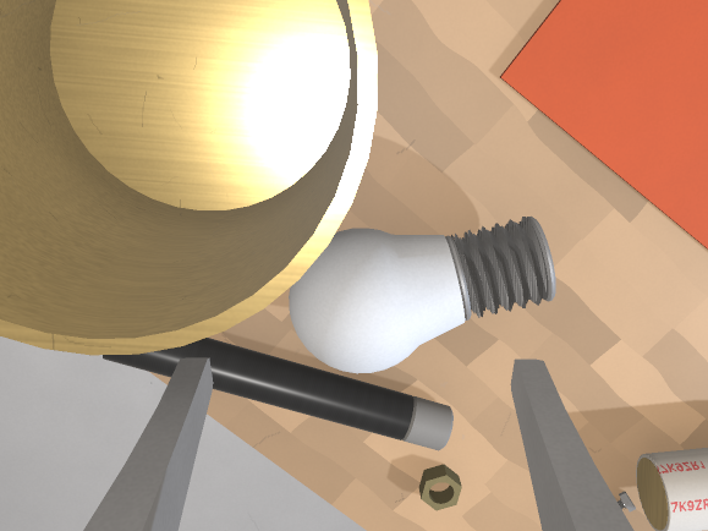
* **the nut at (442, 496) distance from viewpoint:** 9.3 inches
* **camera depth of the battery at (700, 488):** 8.4 inches
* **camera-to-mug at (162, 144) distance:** 7.7 inches
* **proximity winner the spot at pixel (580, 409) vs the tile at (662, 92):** the tile at (662, 92)
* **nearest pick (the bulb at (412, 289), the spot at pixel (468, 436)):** the bulb at (412, 289)
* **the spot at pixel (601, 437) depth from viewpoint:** 9.2 inches
